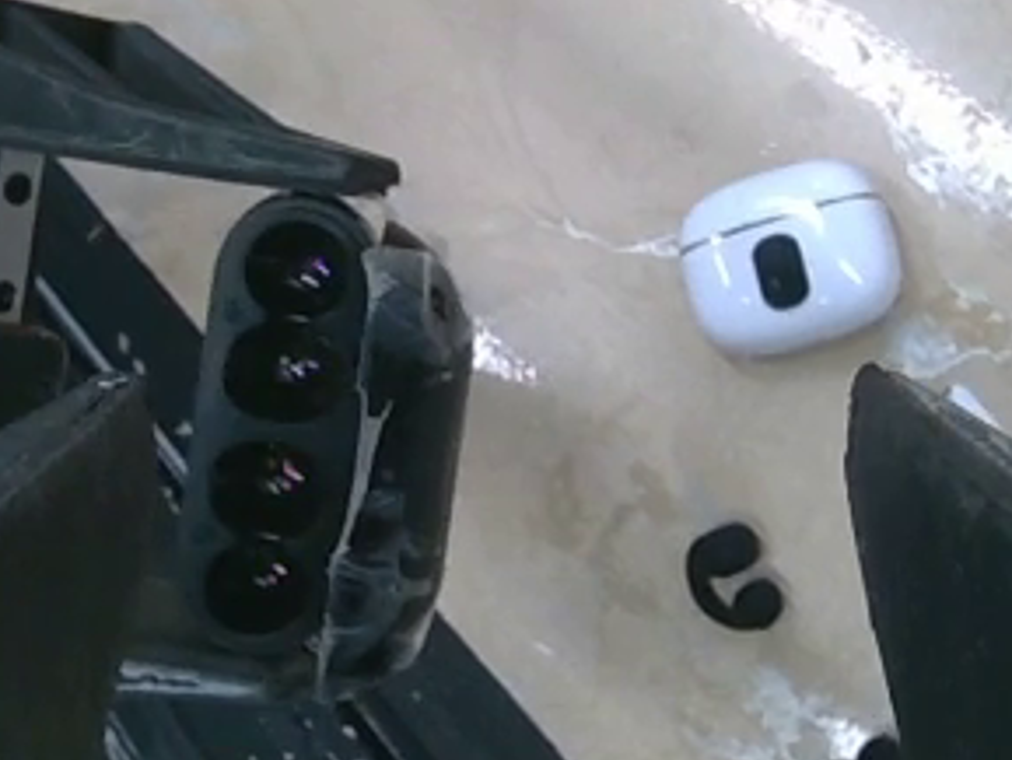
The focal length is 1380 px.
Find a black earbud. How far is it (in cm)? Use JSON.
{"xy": [726, 548], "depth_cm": 34.3}
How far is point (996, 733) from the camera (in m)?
0.102
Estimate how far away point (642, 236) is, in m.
0.381
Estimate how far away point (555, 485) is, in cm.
37.6
